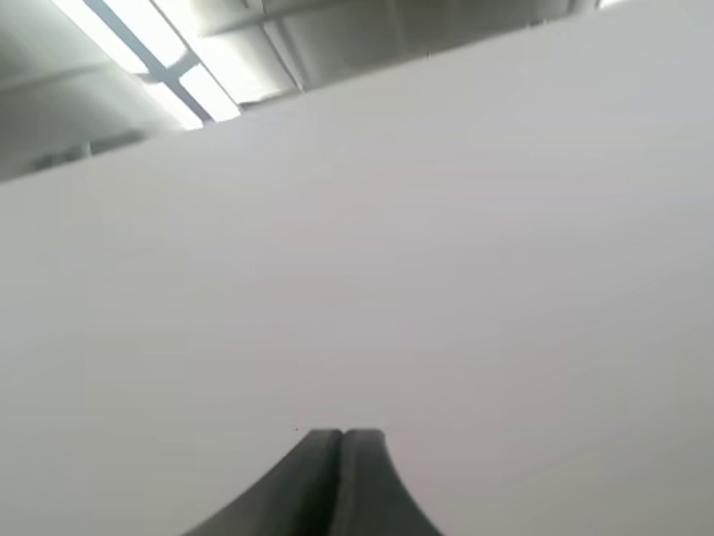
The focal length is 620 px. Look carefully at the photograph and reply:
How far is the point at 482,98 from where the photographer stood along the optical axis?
1.729 feet

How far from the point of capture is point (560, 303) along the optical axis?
465 millimetres

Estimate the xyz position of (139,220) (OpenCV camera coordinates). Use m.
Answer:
(-0.192, -0.041, 0.570)

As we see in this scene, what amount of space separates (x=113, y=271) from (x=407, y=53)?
265.5 cm

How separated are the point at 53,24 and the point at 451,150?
224.7cm

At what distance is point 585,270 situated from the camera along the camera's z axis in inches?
18.37

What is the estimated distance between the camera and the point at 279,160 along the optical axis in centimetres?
55.4

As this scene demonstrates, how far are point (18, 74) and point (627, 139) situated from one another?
261.5cm

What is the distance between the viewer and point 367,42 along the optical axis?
2868 millimetres

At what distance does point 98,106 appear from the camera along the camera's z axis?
277.5 cm

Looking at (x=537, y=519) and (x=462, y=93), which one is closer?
(x=537, y=519)

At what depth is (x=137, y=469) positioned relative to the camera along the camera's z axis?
518 mm

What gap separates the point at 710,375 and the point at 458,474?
201mm

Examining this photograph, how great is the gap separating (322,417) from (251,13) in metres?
2.345

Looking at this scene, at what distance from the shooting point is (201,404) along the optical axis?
516 mm

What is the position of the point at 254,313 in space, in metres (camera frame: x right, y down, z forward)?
(-0.084, 0.038, 0.521)

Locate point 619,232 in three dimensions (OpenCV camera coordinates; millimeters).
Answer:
(204, -28, 468)

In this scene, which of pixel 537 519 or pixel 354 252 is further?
pixel 354 252

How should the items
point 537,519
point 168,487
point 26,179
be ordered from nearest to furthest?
point 537,519
point 168,487
point 26,179

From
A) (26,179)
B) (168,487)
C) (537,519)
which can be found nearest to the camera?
(537,519)

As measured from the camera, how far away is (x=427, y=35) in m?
2.876

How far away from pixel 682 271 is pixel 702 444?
0.129 m
